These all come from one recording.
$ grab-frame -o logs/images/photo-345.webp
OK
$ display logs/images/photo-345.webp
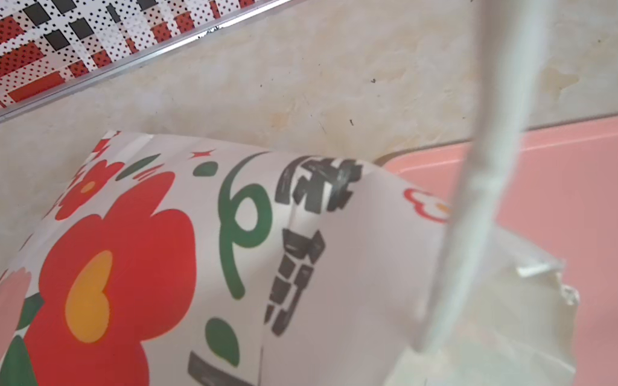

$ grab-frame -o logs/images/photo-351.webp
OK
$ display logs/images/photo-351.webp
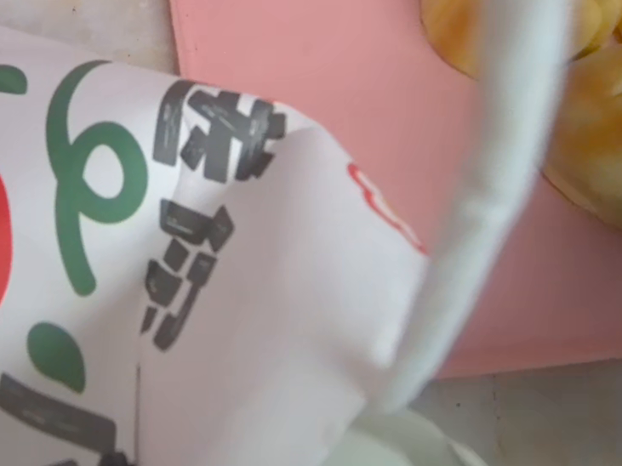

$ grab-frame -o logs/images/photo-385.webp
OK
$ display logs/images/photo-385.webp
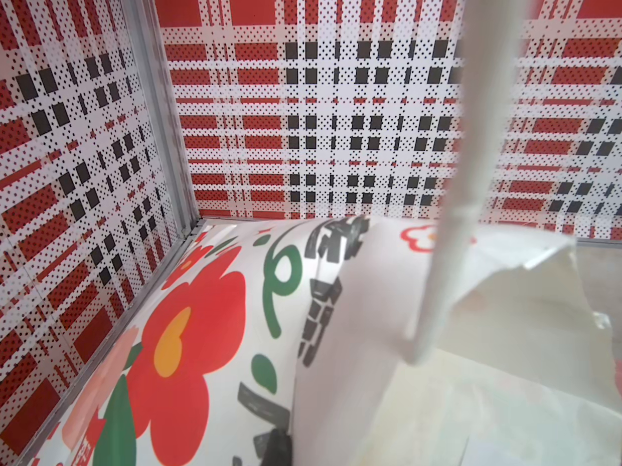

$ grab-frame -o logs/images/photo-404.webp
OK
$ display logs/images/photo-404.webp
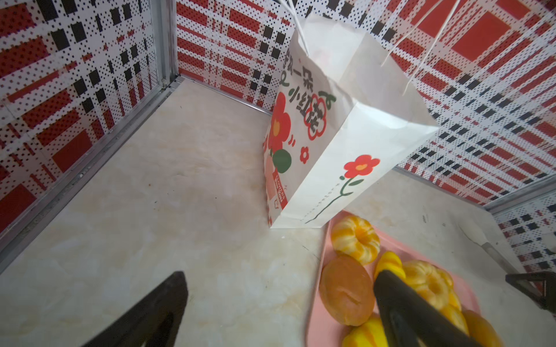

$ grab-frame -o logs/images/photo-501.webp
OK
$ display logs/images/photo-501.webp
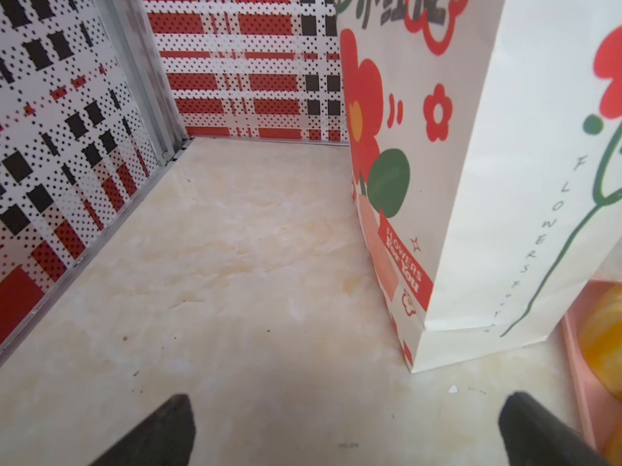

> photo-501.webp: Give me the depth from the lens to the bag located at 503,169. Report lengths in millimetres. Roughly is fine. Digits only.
112
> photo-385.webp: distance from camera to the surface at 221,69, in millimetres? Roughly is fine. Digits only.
559
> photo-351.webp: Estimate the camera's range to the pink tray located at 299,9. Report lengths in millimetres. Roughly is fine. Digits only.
329
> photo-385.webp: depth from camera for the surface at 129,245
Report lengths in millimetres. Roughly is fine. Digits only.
528
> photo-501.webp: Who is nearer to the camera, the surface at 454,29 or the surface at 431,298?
surface at 454,29
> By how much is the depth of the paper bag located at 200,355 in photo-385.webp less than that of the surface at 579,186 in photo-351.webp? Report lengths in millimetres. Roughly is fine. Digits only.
178
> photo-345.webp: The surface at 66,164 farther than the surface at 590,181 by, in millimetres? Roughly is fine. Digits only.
66
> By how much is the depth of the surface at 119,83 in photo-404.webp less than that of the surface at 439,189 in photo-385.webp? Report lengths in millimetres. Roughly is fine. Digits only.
254
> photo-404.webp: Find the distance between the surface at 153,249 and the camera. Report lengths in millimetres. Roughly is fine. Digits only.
279
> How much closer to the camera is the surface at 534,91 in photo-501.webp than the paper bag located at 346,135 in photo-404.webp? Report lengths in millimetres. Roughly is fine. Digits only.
96
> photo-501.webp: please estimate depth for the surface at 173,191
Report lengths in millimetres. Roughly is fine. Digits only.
399
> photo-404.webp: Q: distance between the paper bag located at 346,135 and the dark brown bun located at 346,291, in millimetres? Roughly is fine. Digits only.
238
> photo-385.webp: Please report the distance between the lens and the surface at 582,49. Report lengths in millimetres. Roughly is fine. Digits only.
511
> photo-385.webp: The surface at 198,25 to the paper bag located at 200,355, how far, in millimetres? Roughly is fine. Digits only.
543
